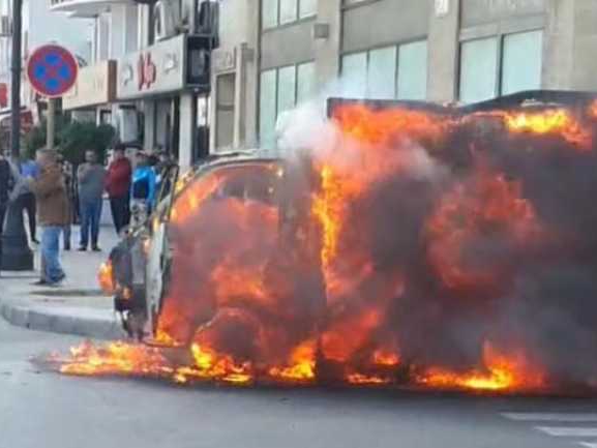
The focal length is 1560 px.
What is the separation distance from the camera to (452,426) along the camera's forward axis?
31.4 ft

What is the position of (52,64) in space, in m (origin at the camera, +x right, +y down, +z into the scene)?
(-3.05, -1.97, 19.32)

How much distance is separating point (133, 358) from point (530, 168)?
3222 mm

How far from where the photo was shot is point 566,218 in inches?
427

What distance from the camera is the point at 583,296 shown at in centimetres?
1084

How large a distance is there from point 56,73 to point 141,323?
8.08 metres

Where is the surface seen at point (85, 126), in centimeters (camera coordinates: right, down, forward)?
(-544, -248, 3980)

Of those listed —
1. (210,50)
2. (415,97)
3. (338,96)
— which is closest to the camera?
(338,96)

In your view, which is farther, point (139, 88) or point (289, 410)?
point (139, 88)

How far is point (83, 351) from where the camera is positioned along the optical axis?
40.6 feet

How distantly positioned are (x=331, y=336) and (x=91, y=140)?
2909 centimetres

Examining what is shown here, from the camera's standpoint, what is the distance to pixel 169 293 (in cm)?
1098

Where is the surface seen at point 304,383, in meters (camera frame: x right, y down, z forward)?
(0.04, 1.13, 11.05)

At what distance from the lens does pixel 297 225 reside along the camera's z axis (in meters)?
10.9

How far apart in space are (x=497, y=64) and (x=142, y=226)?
1010 cm

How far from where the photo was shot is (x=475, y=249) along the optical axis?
10.8 m

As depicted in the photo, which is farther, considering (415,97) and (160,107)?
(160,107)

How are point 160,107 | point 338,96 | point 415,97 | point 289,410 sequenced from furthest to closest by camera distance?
point 160,107, point 415,97, point 338,96, point 289,410

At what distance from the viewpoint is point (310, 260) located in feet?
35.5

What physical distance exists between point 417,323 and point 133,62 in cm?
3167

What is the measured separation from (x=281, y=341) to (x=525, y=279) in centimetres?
175

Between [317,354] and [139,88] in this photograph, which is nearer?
[317,354]

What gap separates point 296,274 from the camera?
10.8 metres
